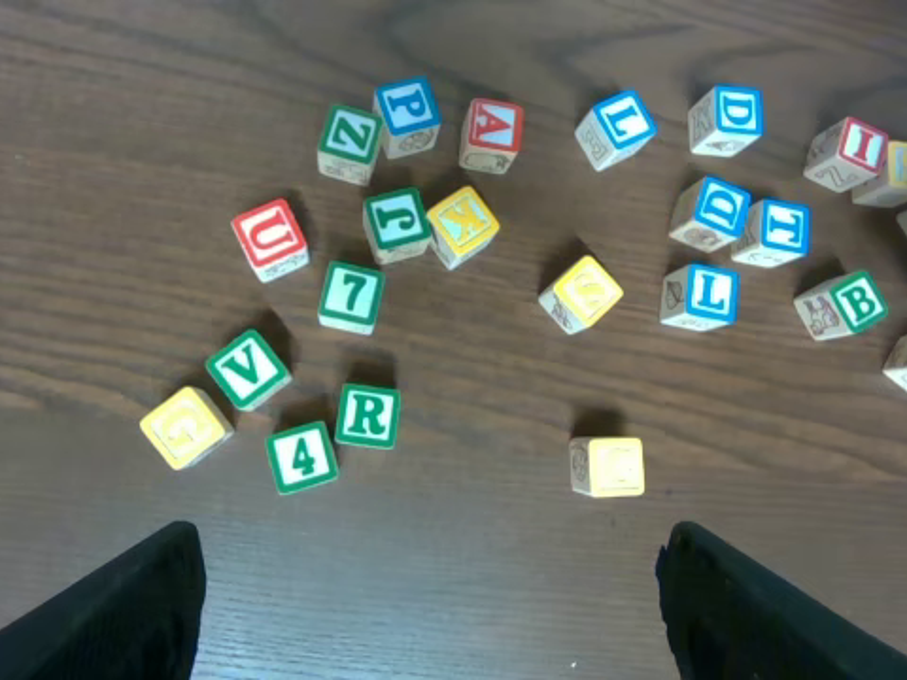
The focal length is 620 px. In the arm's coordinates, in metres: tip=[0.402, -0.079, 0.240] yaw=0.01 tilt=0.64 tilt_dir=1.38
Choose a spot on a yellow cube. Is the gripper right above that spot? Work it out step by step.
Yellow cube: at (605, 456)
Where the gripper would land: (356, 478)
Error right in the image ≈ 0.129 m
Error up in the image ≈ 0.013 m
Image right, in the arm's axes = (cos(yaw), sin(yaw)) = (cos(0.01), sin(0.01)) = (1.000, 0.010)
Image up, in the arm's axes = (-sin(yaw), cos(yaw)) = (-0.010, 1.000)
Move = error right · image right + error up · image up = 0.129 · (1.000, 0.010) + 0.013 · (-0.010, 1.000) = (0.129, 0.014) m
Goal = tip + move = (0.402, -0.079) + (0.129, 0.014) = (0.531, -0.065) m
Length of the move = √(0.129² + 0.014²) = 0.130 m
Lined up (within 0.02 m)? 0.130 ≥ 0.02, so no
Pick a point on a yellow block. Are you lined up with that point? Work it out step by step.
Yellow block: at (463, 220)
Where the gripper would land: (356, 478)
Error right in the image ≈ 0.051 m
Error up in the image ≈ 0.137 m
Image right, in the arm's axes = (cos(yaw), sin(yaw)) = (cos(0.01), sin(0.01)) = (1.000, 0.010)
Image up, in the arm's axes = (-sin(yaw), cos(yaw)) = (-0.010, 1.000)
Move = error right · image right + error up · image up = 0.051 · (1.000, 0.010) + 0.137 · (-0.010, 1.000) = (0.050, 0.138) m
Goal = tip + move = (0.402, -0.079) + (0.050, 0.138) = (0.452, 0.059) m
Length of the move = √(0.050² + 0.138²) = 0.147 m
Lined up (within 0.02 m)? 0.147 ≥ 0.02, so no
